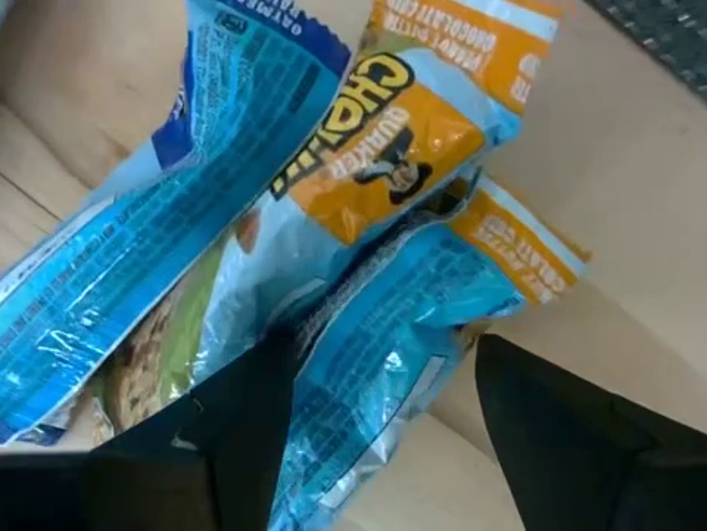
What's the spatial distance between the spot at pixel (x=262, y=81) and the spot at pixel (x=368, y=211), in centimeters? 3.1 cm
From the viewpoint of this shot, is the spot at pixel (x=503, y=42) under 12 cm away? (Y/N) Y
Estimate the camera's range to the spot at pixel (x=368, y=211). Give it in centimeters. 8.5 cm
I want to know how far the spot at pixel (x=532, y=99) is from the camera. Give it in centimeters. 10.7 cm
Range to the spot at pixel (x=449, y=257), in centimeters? 9.0 cm
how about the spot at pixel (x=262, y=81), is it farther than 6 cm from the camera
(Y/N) Y
